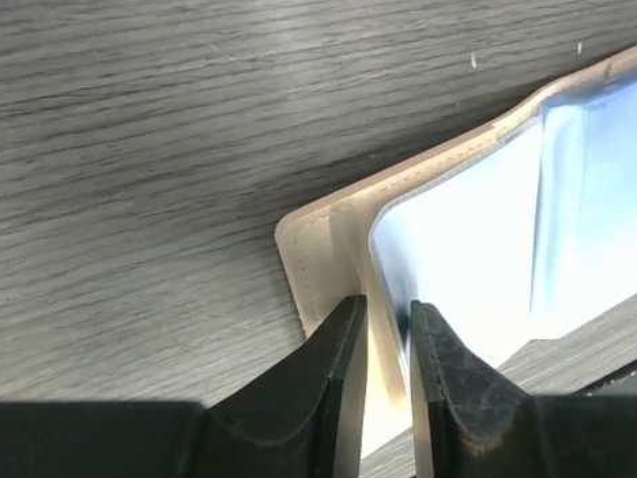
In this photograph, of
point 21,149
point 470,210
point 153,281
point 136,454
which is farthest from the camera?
point 470,210

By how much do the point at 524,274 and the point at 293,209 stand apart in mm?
85

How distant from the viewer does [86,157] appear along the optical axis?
0.114 metres

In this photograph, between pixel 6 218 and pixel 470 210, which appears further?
pixel 470 210

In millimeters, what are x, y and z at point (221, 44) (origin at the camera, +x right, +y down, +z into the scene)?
(-17, -36, 111)

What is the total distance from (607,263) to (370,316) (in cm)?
9.4

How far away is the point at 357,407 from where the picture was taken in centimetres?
12.4

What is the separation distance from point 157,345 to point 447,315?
8.0cm

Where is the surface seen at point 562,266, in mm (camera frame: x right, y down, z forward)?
(80, 9, 185)

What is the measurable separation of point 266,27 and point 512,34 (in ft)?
0.201

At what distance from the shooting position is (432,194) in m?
0.146

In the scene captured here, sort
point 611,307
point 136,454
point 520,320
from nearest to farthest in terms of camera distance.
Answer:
point 136,454 < point 520,320 < point 611,307

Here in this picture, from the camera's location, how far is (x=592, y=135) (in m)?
0.157

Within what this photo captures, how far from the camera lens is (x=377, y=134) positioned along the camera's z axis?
0.136 metres

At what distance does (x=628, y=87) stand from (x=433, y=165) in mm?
62

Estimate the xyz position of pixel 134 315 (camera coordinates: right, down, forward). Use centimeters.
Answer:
(-4.0, 1.7, 13.7)

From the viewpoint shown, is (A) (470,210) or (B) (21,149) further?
(A) (470,210)

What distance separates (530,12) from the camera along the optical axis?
0.134 metres

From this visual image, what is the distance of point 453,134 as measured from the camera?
0.146m

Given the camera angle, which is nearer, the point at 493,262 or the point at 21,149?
the point at 21,149

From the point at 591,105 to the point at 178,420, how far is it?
148 mm

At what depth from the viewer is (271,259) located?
144mm

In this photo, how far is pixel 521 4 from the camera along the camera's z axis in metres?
0.132
